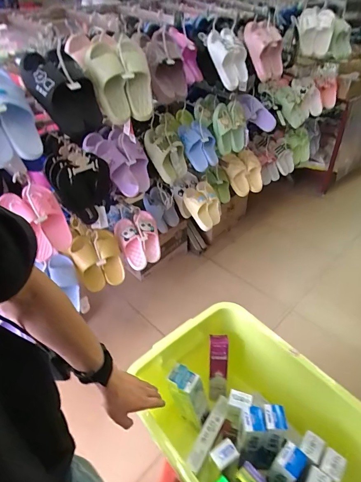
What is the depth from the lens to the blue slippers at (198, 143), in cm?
150.4
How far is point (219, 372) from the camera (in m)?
0.873
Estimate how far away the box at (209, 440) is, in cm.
82.2
